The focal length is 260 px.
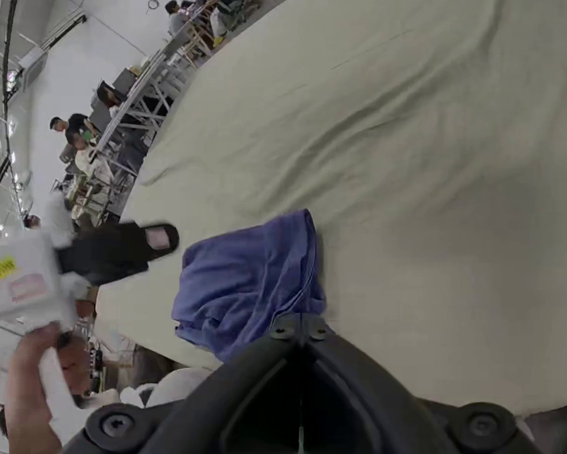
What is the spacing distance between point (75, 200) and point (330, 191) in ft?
13.879

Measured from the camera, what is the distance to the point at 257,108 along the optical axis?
59.1 centimetres

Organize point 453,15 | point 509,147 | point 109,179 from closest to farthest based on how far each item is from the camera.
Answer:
1. point 509,147
2. point 453,15
3. point 109,179

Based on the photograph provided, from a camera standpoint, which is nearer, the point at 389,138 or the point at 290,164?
the point at 389,138

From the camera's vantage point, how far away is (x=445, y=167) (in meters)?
0.248

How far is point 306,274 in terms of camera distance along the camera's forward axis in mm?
299

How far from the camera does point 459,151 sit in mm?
241

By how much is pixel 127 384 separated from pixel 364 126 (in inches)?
87.24

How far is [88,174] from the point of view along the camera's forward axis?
88.75 inches

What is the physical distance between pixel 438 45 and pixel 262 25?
3.234ft

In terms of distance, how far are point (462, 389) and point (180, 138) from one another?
3.382 ft

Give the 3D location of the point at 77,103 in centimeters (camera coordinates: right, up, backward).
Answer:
(-761.6, 424.0, -704.4)

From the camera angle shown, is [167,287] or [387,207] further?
[167,287]

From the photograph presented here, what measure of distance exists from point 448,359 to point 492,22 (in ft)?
1.572

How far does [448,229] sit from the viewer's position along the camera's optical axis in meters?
0.229

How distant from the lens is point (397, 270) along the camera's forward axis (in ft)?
0.825

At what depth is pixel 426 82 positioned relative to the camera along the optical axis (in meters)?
0.299

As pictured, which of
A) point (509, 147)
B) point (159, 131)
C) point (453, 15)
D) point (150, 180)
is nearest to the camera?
point (509, 147)

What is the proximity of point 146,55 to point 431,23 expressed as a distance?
9.522m

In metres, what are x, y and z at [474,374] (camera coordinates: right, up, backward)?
(0.159, -0.131, -0.165)

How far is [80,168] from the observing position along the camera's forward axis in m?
2.277

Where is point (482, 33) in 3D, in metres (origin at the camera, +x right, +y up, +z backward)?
(0.304, 0.290, -0.250)

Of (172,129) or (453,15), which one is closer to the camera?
(453,15)
